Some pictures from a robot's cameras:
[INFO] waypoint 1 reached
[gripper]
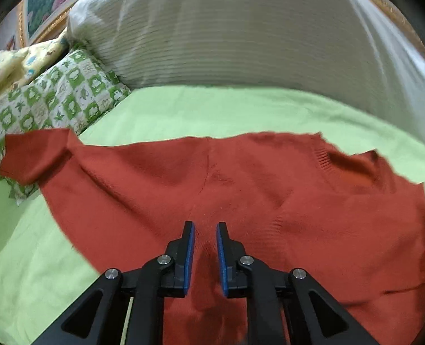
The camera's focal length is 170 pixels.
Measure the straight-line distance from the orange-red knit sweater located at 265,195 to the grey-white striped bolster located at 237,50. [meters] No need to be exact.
0.26
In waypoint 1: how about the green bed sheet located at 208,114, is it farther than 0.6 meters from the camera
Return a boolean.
false
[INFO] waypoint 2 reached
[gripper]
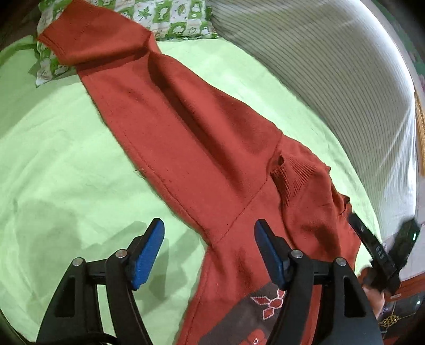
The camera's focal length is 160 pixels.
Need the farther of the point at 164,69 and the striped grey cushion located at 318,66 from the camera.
striped grey cushion located at 318,66
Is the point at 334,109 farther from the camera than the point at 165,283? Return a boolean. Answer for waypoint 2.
true
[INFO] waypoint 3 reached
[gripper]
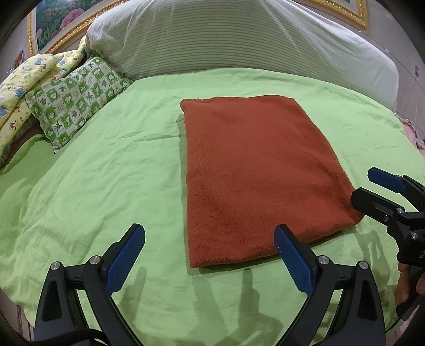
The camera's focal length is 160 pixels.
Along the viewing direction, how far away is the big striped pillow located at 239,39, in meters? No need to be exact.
0.40
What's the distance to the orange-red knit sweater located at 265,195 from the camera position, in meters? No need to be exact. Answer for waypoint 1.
0.16
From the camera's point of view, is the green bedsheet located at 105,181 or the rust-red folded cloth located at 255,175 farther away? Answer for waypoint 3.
green bedsheet
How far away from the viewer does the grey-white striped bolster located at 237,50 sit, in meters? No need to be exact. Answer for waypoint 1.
0.26
